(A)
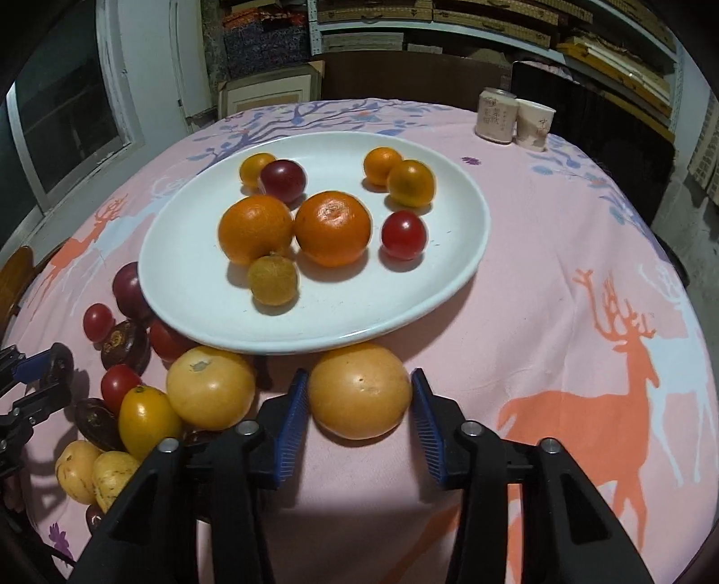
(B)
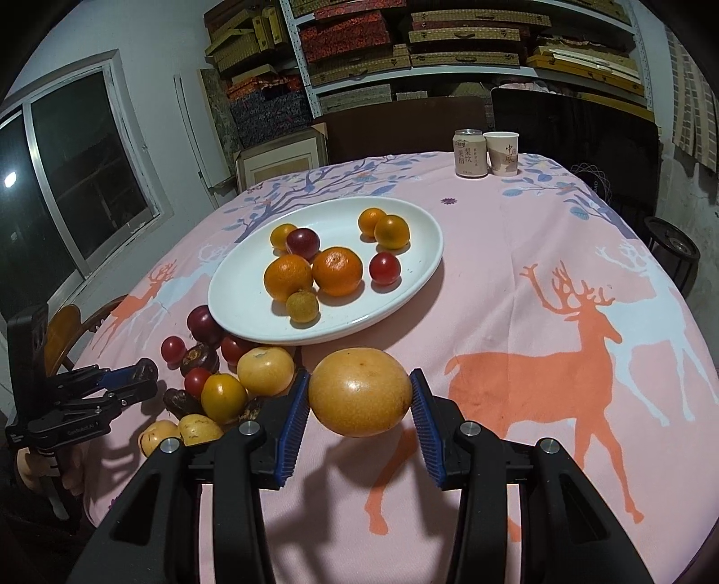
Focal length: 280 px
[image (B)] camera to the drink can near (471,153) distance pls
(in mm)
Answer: Approximately 421 mm.
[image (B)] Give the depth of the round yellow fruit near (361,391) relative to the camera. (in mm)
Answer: Depth: 101 mm.
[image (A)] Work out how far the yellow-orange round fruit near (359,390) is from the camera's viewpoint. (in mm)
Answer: Approximately 102 mm.
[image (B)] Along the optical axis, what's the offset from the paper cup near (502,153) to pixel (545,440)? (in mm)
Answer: About -342 mm.
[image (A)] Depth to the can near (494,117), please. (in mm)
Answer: About 318 mm.
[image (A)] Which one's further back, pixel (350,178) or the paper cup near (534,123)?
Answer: The more distant is the paper cup near (534,123).
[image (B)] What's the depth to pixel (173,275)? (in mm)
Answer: The depth is 402 mm.
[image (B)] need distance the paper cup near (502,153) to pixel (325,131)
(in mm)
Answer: About 1136 mm, straight-line.
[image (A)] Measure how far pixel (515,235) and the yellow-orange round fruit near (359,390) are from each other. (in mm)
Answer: It comes to 183 mm.
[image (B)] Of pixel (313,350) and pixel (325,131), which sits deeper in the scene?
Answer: Pixel (325,131), I'd say.
